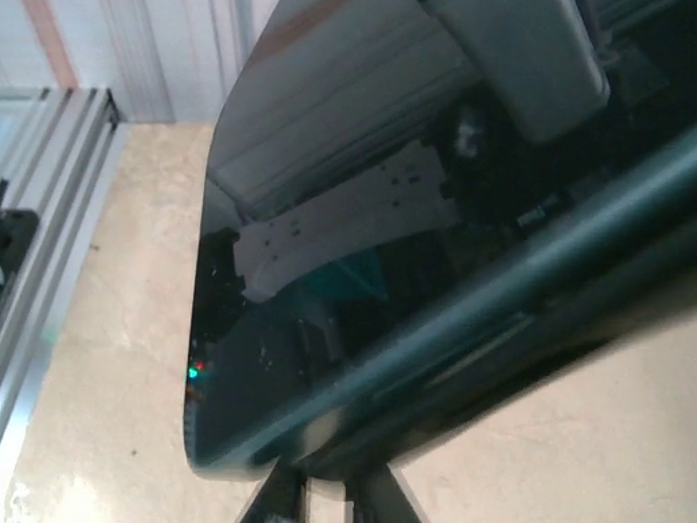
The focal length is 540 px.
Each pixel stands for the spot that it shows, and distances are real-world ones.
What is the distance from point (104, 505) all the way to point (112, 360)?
0.377ft

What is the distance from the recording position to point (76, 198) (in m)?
0.55

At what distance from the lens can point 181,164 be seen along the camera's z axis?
1.896 ft

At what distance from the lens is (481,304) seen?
3.61 inches

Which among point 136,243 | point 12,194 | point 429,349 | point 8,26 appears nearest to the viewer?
point 429,349

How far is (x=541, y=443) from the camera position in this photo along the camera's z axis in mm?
395

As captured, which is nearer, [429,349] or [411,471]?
[429,349]

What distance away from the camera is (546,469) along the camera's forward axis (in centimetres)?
38.3

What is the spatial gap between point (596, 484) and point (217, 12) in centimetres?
58.3

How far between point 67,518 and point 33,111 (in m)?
0.49

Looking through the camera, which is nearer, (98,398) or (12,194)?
(98,398)

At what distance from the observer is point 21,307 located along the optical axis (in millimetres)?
451

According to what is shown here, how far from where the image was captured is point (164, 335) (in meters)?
0.44

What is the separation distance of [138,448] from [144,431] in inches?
0.54

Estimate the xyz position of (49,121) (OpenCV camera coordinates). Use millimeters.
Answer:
(-349, -163, 614)

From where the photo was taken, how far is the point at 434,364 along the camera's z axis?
0.315 feet

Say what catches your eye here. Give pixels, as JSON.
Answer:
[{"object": "glossy screen", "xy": [345, 229]}]

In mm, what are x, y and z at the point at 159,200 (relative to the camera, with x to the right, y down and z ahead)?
(-192, -62, 541)
